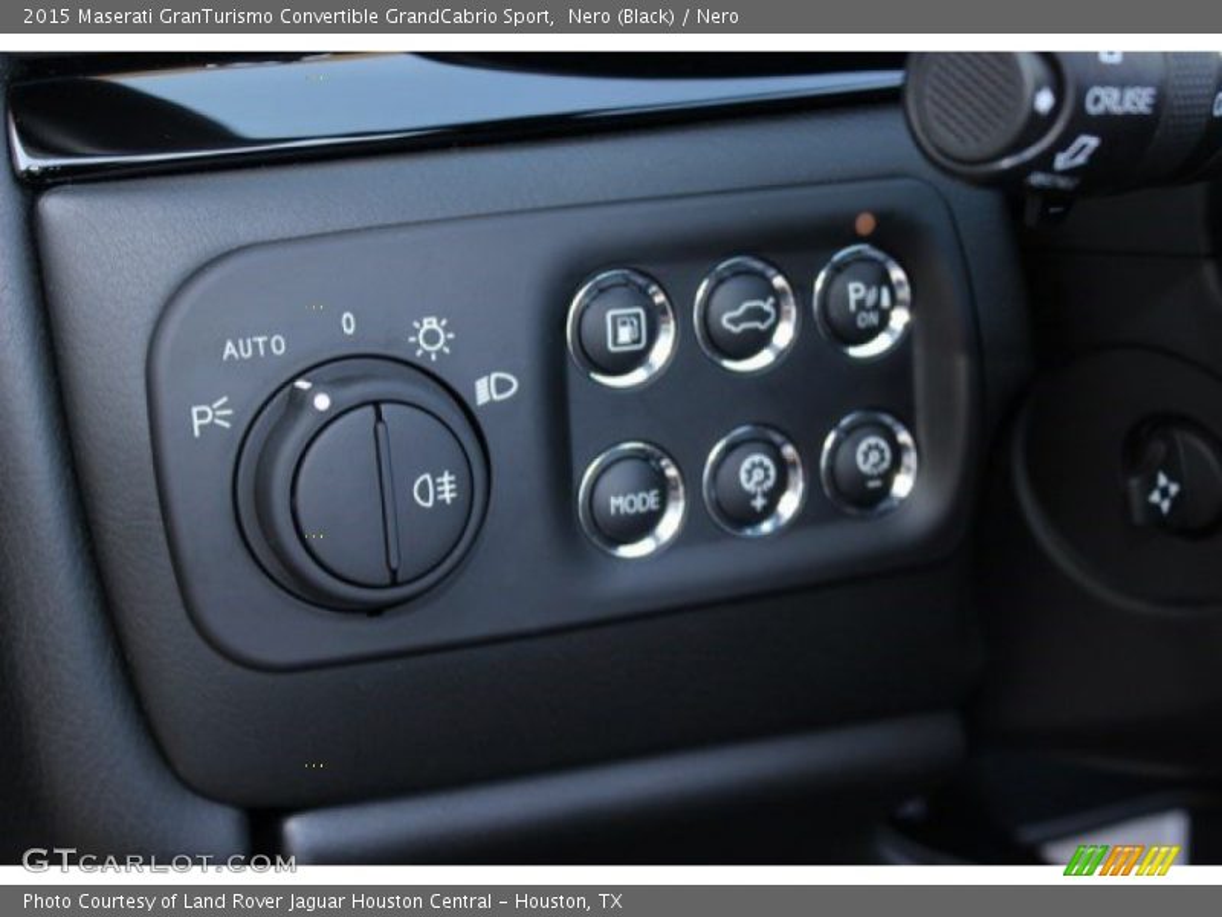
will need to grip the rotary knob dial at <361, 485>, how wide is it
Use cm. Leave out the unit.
5.1
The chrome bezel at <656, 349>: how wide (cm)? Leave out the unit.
2.4
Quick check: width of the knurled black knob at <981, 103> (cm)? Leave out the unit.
2.7
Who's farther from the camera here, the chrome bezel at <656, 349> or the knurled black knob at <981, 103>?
chrome bezel
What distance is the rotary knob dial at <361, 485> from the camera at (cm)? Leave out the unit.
54.7
